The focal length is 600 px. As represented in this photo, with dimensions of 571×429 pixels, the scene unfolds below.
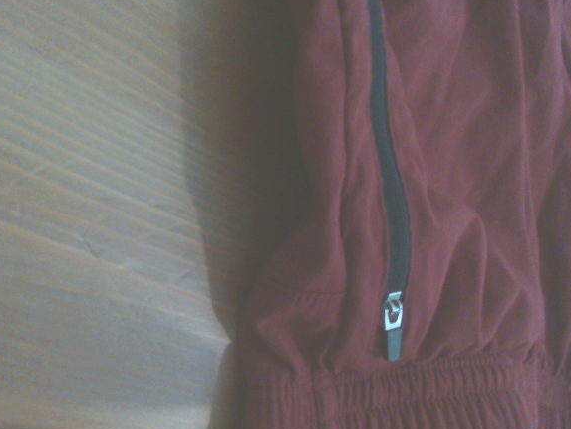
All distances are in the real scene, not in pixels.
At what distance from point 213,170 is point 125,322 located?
50mm

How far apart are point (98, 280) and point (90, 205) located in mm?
19

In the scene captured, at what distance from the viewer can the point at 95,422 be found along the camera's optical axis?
15.2 centimetres

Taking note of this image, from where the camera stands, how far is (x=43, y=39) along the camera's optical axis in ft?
0.473

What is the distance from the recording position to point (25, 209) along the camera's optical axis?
141 millimetres

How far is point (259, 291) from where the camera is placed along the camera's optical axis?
0.583 ft

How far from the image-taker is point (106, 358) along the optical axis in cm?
15.3

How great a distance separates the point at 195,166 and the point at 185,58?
3.0 centimetres

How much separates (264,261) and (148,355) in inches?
1.83

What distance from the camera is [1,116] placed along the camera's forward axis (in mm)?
138

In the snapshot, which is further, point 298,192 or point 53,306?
point 298,192

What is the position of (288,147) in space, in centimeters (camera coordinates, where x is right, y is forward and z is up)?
(0.1, 19.7, 2.2)

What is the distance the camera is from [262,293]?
0.580 ft

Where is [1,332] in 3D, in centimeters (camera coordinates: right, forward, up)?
(-6.5, 13.7, -2.7)

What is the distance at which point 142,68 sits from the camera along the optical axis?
0.162m

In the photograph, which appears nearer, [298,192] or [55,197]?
[55,197]

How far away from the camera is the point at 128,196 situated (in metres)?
0.158

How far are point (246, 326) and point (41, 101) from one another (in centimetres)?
8.4

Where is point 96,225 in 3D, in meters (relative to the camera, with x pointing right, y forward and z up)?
(-0.048, 0.152, -0.003)

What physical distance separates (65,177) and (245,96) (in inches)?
2.46
